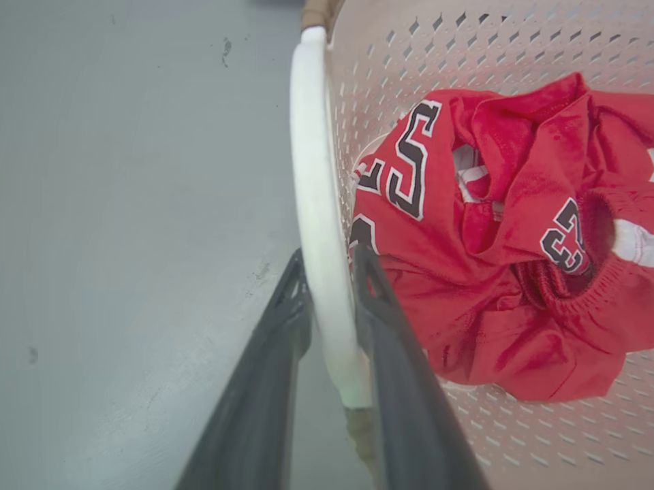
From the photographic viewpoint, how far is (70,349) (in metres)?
0.37

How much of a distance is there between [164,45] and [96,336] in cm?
37.3

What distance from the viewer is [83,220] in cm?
39.8

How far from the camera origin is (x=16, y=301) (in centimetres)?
38.1

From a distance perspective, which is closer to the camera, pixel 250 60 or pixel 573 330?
pixel 573 330

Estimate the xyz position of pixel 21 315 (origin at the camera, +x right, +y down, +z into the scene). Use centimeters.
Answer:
(-34.4, 8.0, 37.9)

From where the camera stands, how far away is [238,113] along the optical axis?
0.42 m

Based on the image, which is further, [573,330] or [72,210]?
[72,210]

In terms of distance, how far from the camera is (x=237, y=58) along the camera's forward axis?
1.426ft

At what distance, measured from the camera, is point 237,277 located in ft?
1.26

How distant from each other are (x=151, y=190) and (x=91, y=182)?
74 millimetres

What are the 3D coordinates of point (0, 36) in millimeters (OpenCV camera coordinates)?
(-447, -285, 435)

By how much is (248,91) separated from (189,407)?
377mm

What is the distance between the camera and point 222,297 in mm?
381

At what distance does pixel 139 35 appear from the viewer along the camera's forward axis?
0.44 metres

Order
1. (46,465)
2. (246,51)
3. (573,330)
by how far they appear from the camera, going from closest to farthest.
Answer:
(573,330), (46,465), (246,51)

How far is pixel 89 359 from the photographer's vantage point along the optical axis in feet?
1.22

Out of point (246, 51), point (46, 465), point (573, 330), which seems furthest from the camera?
point (246, 51)

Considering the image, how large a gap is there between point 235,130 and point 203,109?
5.1 centimetres

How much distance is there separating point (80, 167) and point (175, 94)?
0.15 meters

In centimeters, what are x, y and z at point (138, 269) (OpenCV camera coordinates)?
(-21.5, 2.8, 38.9)

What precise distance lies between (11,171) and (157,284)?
0.785 ft

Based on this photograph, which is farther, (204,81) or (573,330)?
(204,81)
